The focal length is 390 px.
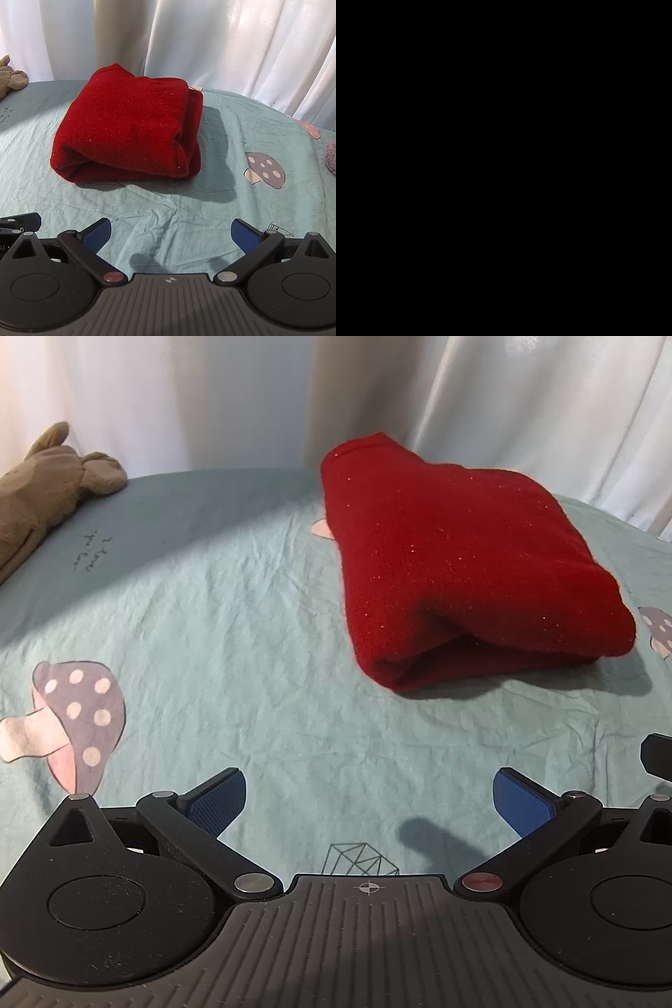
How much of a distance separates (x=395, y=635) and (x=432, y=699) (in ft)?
0.244

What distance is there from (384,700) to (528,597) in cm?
12.3

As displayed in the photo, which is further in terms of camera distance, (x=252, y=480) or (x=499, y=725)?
(x=252, y=480)

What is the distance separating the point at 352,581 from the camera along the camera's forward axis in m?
0.259

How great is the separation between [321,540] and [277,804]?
0.258 m

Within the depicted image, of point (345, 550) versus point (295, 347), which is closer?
point (345, 550)

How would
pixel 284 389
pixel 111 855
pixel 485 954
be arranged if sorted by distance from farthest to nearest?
pixel 284 389 > pixel 111 855 > pixel 485 954

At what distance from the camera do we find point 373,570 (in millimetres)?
242

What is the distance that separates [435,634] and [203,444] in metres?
0.459

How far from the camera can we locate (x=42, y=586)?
1.149ft

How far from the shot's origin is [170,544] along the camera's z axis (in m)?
0.380

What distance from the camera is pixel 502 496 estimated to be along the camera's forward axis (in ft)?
0.968

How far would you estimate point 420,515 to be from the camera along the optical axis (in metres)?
0.258

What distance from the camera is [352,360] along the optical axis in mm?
362

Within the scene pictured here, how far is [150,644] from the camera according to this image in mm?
305

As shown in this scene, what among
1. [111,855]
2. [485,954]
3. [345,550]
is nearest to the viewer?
[485,954]

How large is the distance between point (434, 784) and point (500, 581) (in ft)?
0.449

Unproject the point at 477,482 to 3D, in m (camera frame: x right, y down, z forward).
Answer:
(0.126, -0.175, 0.311)

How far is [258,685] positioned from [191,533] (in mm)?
218

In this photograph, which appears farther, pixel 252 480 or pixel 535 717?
pixel 252 480

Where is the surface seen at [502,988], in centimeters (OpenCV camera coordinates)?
(2.0, 4.0, 3.4)

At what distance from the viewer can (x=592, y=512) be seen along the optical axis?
1.442 feet

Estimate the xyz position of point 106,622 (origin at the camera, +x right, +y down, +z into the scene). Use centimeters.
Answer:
(-21.6, -4.6, 31.9)
